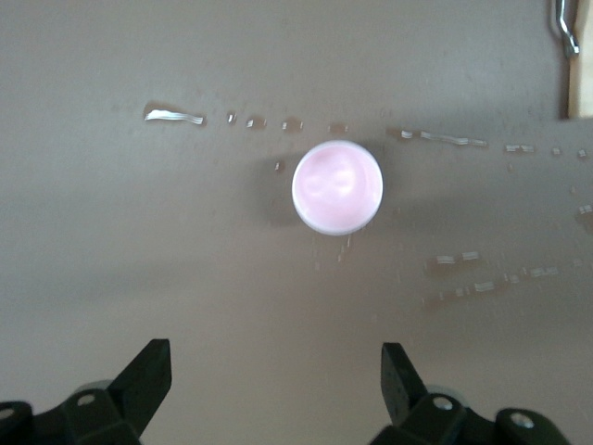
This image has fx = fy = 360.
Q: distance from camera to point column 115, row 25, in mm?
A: The depth is 340 millimeters.
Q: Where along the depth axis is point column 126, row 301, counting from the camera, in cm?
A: I'd estimate 41.4 centimeters.
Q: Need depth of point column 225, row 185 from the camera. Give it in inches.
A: Its depth is about 15.1 inches.
